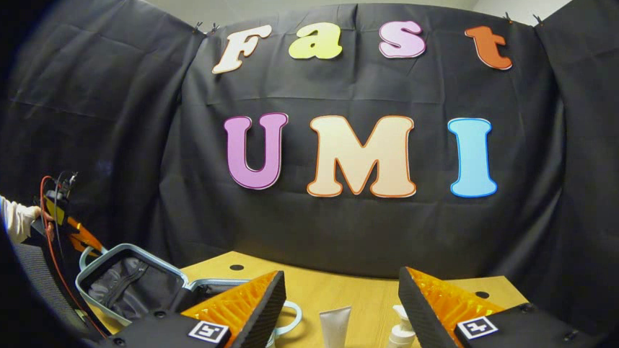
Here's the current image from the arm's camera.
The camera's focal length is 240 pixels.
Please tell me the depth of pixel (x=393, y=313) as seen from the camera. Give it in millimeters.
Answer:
507 mm
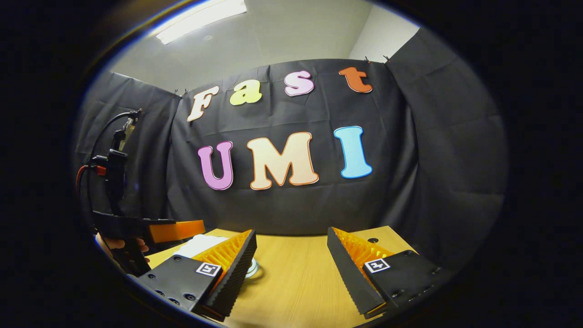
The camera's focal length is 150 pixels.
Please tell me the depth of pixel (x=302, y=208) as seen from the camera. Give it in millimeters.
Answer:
743 mm
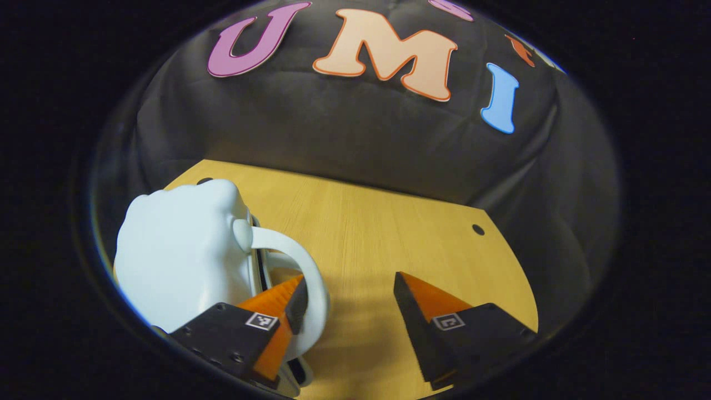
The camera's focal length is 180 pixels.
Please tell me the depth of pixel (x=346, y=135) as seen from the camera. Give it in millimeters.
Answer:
415 mm
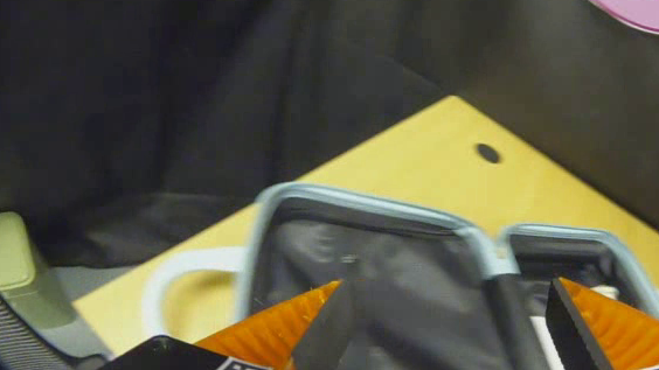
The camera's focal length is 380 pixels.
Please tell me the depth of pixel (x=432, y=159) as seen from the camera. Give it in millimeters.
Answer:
534 mm
